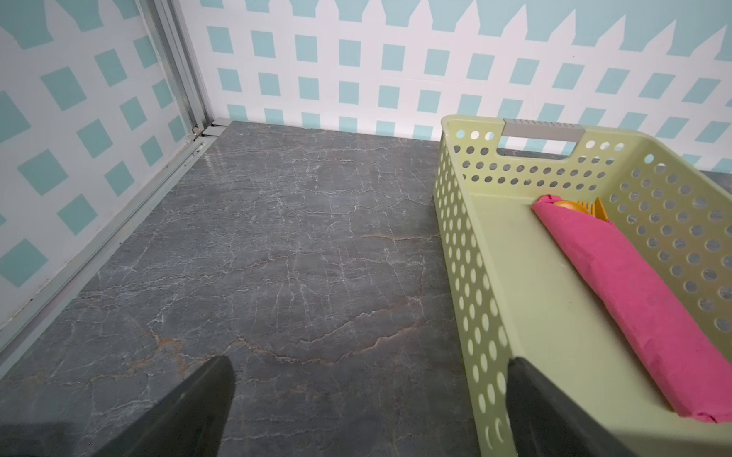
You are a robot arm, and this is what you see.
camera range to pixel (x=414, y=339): 20 cm
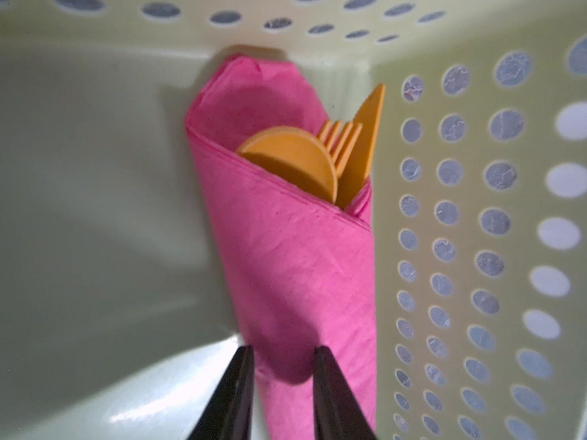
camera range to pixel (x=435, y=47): 9 cm
